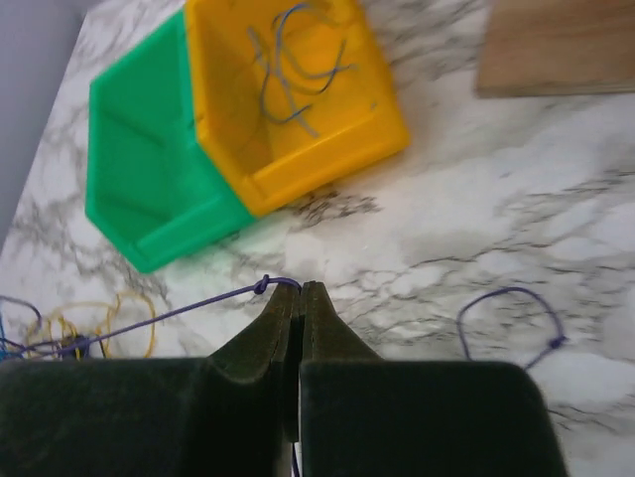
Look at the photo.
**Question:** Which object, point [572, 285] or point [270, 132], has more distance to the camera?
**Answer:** Point [270, 132]

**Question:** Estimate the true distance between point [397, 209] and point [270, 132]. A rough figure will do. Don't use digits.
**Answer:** One hundred thirty-seven millimetres

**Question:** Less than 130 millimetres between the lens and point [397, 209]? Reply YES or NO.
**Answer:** NO

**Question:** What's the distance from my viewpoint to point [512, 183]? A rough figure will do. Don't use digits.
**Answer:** Two hundred twenty-seven millimetres

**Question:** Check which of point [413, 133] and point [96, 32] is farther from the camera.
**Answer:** Point [96, 32]

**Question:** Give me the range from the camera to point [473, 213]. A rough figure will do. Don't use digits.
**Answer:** Two hundred thirty-three millimetres

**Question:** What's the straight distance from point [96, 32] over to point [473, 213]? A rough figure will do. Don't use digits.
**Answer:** Six hundred twenty-one millimetres

